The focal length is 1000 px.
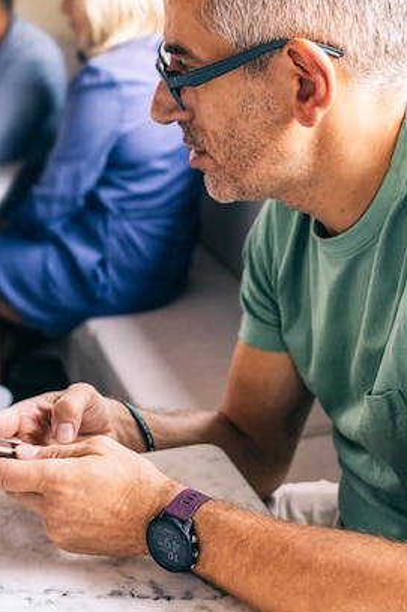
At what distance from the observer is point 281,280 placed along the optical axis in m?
1.31

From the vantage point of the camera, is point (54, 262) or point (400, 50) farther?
point (54, 262)

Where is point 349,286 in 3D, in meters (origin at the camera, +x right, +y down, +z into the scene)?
(0.17, -0.02, 1.20)

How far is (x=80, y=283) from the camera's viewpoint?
281cm

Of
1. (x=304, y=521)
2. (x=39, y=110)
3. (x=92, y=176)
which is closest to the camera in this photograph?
(x=304, y=521)

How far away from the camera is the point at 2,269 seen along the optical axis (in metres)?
2.83

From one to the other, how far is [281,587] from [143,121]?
6.56 ft

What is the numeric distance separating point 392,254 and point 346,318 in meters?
0.13

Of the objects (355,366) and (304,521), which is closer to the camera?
(355,366)

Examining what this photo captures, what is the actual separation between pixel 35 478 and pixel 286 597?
26cm

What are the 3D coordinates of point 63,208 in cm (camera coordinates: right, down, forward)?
(-39, -27, 278)

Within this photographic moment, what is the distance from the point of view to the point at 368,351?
1173mm

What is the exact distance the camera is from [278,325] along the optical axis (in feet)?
4.44

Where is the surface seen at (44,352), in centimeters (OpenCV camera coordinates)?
(-52, 15, 327)

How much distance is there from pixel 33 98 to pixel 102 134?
0.73 metres

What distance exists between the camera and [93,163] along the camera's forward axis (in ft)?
8.89

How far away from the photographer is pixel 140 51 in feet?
8.94

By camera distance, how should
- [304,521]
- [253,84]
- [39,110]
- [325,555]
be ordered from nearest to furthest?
[325,555] → [253,84] → [304,521] → [39,110]

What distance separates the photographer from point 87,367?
272 cm

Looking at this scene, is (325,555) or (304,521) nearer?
(325,555)

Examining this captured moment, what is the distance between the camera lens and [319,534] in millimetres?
905

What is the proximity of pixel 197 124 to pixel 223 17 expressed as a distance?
0.14 meters

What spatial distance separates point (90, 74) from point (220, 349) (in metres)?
0.83
